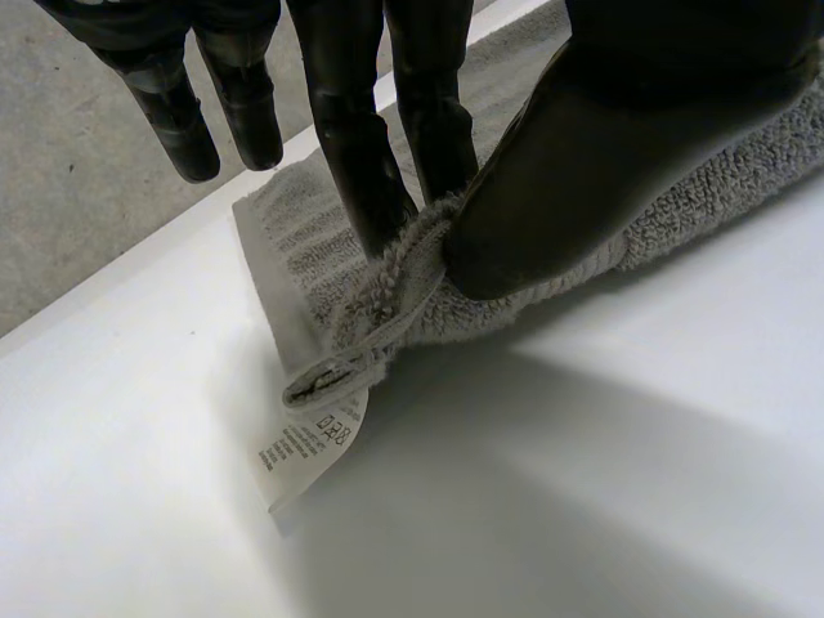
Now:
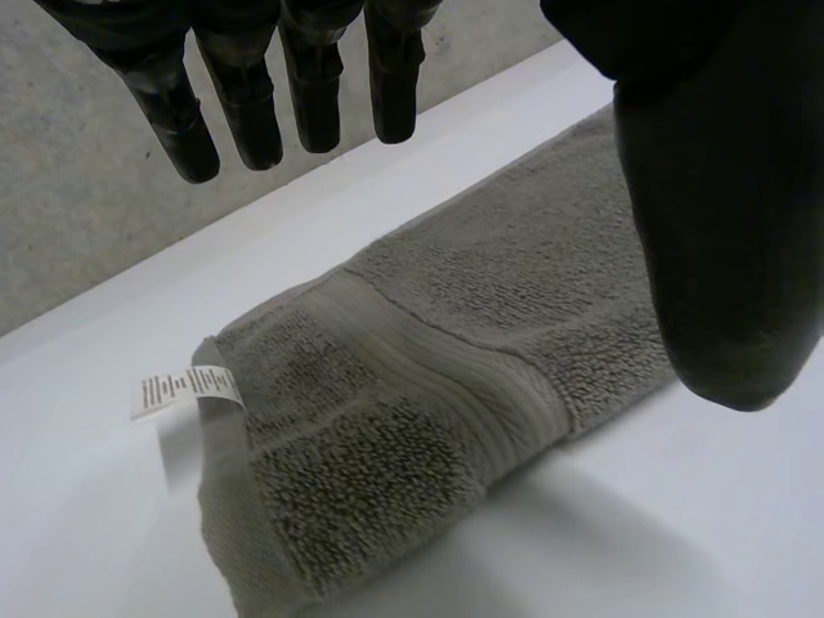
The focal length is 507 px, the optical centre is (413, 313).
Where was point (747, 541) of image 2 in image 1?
[758, 403]
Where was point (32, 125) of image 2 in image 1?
out of view
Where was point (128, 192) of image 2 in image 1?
[55, 209]
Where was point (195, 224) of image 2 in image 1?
[134, 236]
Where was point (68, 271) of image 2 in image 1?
[1, 302]
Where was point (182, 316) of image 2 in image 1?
[120, 316]
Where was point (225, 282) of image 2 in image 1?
[165, 277]
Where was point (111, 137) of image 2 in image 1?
[26, 151]
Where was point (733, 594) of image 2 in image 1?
[753, 460]
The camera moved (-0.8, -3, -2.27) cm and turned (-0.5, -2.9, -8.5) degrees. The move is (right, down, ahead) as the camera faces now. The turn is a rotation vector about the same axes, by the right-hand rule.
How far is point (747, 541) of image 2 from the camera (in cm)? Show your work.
Match in image 1: (758, 403)
Lens distortion: small
Corrected for the turn = (758, 403) rotated by (0.5, 2.9, 8.5) degrees = (778, 455)
Shift in y = 455 − 541 = -86 px
Pixels from centre = 455 − 313 = 142 px
Depth = (focal length × move down − pixels from centre × move ahead) ÷ shift = (507 × (-3) − 142 × (-2.27)) ÷ (-86) = (-1521 − (-322.34)) ÷ (-86) = -1198.66 ÷ (-86) = 13.9 cm
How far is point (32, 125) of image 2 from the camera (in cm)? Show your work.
Match in image 1: out of view, so can't triangulate
Estimated depth ≈ 51.3 cm
